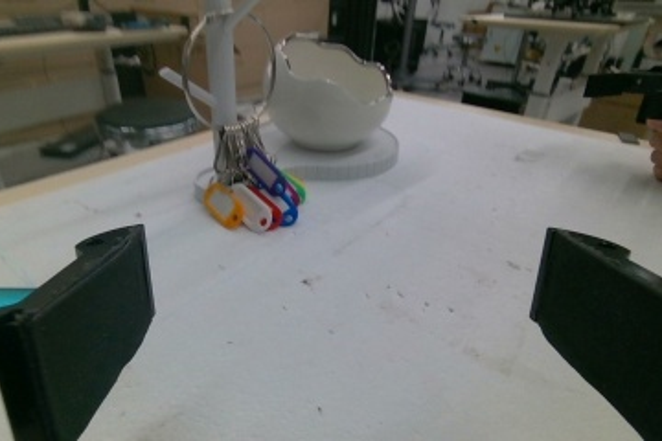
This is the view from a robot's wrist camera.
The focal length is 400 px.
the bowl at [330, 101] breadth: 11.3cm.
